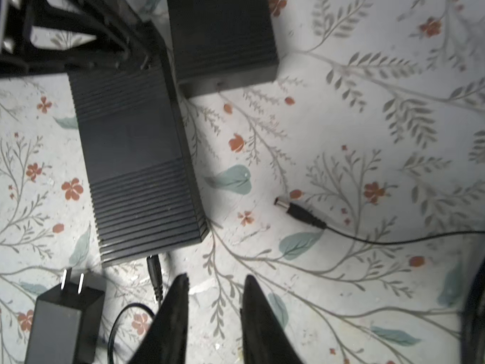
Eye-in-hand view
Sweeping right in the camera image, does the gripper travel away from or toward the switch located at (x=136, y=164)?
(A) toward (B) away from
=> (B)
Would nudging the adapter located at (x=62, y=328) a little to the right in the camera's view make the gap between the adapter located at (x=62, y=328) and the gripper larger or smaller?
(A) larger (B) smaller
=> (B)
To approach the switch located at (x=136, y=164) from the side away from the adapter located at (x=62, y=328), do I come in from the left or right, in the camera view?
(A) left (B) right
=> (B)
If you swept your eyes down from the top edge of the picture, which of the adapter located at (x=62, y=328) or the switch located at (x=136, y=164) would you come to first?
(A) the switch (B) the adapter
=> (A)
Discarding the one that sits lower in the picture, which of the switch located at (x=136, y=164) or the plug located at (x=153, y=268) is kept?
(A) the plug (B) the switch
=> (B)
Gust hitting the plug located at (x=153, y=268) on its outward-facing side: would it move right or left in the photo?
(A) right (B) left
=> (A)
